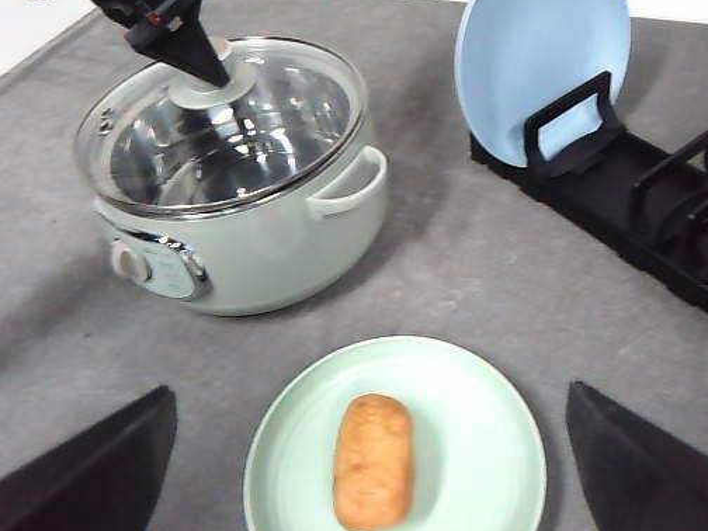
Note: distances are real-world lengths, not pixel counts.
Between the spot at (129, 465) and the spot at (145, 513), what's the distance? 0.013 m.
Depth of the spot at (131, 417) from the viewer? 0.110 m.
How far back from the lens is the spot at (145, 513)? 0.113 m.
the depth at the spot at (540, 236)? 0.567 m.
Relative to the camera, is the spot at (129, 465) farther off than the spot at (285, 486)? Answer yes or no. No.
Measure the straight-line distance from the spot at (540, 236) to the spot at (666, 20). 0.384 m.
